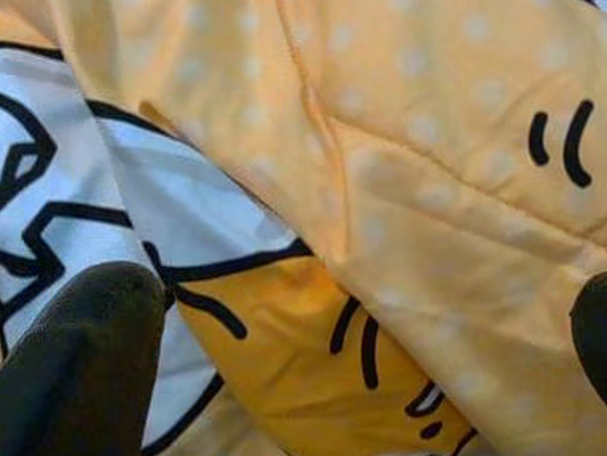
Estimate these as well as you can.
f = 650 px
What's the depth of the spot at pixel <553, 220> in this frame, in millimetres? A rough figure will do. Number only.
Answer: 231
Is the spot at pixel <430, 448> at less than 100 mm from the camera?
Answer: No
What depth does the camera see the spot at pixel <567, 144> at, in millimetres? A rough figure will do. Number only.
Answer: 228
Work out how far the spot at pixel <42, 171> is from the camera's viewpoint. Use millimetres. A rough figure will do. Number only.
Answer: 251
